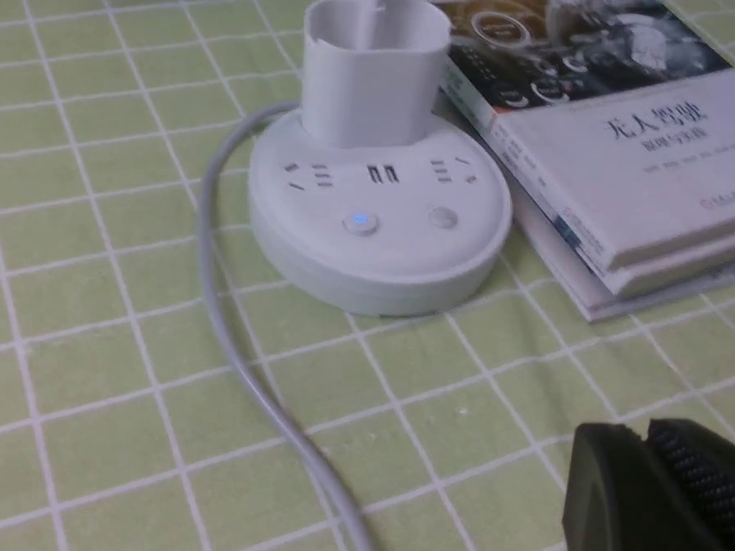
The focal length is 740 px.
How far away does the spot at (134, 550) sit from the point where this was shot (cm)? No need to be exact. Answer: about 27 centimeters
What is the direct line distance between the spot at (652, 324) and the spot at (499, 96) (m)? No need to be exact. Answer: about 0.15 meters
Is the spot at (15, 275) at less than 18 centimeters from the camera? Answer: nope
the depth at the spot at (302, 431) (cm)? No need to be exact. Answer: about 31 centimeters
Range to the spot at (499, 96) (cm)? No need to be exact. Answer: about 41 centimeters
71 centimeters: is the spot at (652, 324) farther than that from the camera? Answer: nope
